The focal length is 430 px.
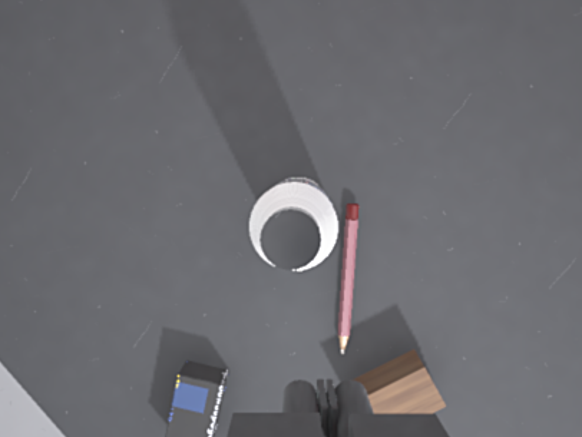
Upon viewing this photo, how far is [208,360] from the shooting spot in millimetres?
356

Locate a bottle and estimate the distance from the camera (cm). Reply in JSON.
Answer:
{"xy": [294, 227], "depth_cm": 20.6}

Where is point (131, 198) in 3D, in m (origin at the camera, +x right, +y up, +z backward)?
(-0.127, 0.016, -0.341)

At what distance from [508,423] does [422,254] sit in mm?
166

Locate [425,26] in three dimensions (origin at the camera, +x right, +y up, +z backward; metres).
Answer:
(0.097, 0.139, -0.316)

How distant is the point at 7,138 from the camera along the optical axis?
339 millimetres

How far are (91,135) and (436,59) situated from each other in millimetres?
267

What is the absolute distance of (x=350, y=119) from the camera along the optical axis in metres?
0.327

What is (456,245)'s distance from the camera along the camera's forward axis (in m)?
0.336

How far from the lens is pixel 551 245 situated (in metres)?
0.333

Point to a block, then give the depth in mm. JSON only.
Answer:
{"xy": [402, 387], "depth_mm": 319}

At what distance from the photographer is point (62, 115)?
1.098 ft

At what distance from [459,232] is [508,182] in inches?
2.05

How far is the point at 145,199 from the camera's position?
34.1cm

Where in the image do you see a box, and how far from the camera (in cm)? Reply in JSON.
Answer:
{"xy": [195, 409], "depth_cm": 33.5}

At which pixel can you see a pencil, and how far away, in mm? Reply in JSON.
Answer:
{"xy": [347, 272], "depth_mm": 333}

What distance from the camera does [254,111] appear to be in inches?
12.93
